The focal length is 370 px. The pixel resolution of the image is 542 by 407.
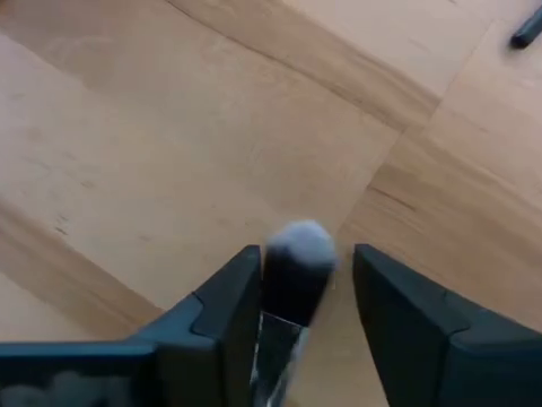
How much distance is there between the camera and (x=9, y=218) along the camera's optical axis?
0.395ft

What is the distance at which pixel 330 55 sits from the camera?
0.116 metres

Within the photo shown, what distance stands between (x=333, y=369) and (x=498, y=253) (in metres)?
0.063

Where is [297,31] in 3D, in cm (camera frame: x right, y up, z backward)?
(0.9, 5.6, -11.7)

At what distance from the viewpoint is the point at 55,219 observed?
0.393 ft

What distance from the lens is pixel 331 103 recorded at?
0.381ft

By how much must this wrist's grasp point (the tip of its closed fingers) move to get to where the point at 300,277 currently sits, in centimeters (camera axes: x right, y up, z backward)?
(-0.4, -0.5, -0.3)

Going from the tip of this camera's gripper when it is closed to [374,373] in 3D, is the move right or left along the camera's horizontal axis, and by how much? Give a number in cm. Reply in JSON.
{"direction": "right", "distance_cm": 2.0}

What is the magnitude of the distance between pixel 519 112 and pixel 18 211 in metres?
0.164

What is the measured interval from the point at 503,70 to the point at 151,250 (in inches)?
4.95

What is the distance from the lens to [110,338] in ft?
0.388

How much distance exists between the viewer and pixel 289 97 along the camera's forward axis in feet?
0.383

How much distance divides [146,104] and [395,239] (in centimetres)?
9.1

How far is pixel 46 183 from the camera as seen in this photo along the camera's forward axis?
120 millimetres

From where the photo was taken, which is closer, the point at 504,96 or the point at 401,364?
the point at 401,364

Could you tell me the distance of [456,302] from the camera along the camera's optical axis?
0.069 metres

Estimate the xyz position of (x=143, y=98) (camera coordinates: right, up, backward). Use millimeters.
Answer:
(-41, 34, -119)

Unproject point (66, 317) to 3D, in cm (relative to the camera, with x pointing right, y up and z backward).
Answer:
(-6.6, -3.7, -11.9)

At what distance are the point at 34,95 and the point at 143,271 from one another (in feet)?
0.224

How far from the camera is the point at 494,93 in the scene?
0.114 metres

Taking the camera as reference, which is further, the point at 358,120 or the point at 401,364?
the point at 358,120

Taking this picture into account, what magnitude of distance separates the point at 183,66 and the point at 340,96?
2.03 inches

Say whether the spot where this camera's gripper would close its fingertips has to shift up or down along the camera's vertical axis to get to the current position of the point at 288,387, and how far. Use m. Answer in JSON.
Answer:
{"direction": "down", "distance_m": 0.040}

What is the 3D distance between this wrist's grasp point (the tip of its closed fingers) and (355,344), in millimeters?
31
